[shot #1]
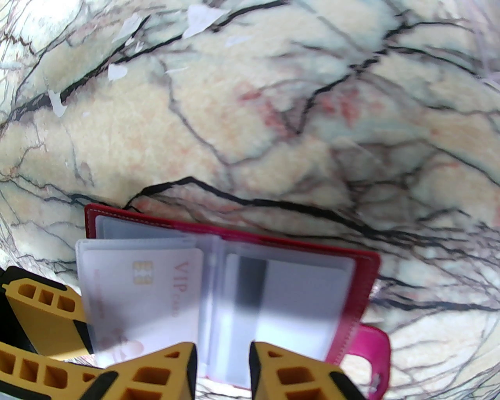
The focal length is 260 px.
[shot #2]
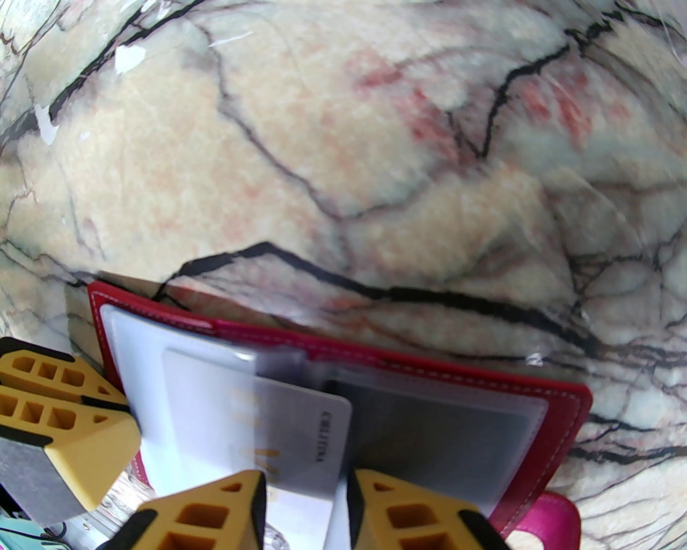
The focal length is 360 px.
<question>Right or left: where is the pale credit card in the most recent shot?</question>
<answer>left</answer>
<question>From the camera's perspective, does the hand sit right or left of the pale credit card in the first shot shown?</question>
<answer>right</answer>
